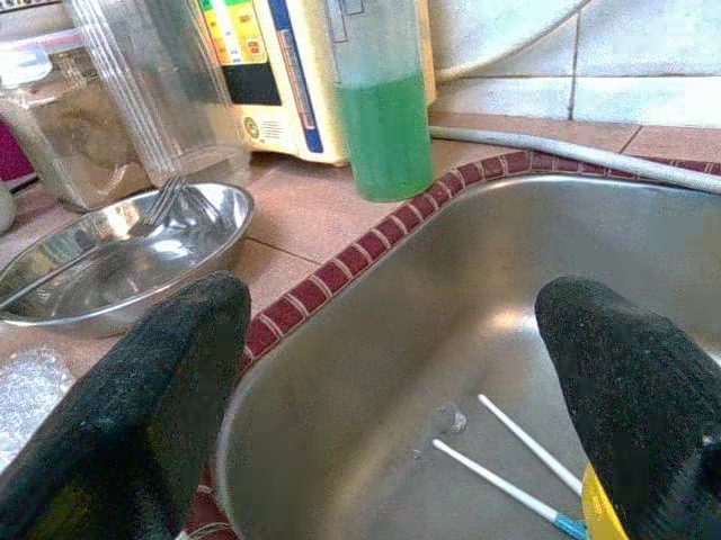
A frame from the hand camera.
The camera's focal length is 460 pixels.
**Question:** In this picture, how far from the camera is pixel x=202, y=448?
**Answer:** Approximately 7.4 cm

**Question:** Depth reading at the fork located at x=169, y=204?
**Answer:** Approximately 34.2 cm

**Question:** Which of pixel x=195, y=146 or pixel x=364, y=479 is the shorter distance from the camera?
**Answer:** Pixel x=364, y=479

**Question:** Is pixel x=530, y=81 farther from the camera than pixel x=126, y=209? True or false?
**Answer:** True

**Question:** Depth reading at pixel x=270, y=219?
**Answer:** Approximately 33.9 cm

